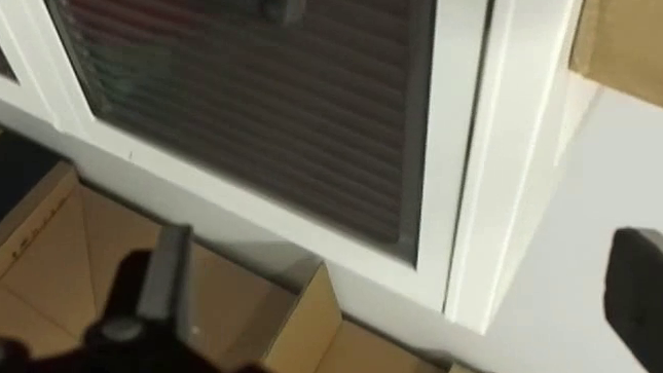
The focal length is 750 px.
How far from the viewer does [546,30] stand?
0.239m

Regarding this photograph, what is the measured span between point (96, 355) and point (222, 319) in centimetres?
121.7

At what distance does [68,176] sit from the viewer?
4.405 ft

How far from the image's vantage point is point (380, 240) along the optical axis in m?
0.387

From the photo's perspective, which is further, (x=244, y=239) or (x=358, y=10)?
(x=244, y=239)

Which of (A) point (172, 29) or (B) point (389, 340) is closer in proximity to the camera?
(A) point (172, 29)

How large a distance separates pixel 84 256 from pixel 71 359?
1.299 metres

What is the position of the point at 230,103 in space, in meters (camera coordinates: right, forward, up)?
(-0.050, 0.366, 0.041)

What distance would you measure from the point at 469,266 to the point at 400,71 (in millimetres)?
114

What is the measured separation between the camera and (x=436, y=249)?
363 millimetres

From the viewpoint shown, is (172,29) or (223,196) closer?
(172,29)

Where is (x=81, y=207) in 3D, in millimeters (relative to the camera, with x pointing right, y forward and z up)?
(-475, 1395, -39)

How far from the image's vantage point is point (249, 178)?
40.9 cm

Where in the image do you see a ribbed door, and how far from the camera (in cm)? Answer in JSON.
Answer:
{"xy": [255, 98], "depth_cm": 35.3}

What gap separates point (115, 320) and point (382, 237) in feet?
0.904

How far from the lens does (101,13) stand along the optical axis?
361 mm

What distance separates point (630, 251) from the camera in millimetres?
160

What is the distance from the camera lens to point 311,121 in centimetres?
34.5
